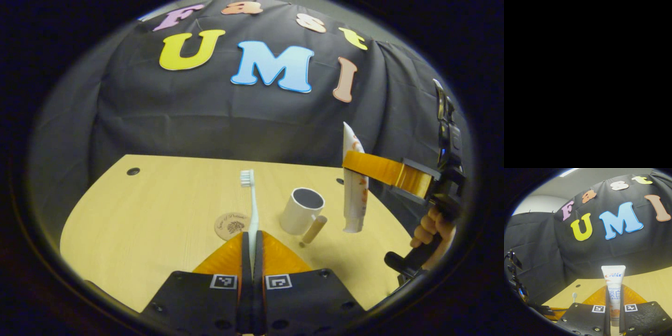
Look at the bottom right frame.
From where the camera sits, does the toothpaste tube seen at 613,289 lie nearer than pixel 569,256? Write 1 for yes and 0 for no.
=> 1
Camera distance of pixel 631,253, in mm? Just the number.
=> 519
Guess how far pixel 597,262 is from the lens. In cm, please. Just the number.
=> 74.9
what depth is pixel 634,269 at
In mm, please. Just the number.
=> 523
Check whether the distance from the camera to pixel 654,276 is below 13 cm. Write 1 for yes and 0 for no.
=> 0
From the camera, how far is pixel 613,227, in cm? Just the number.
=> 57.9
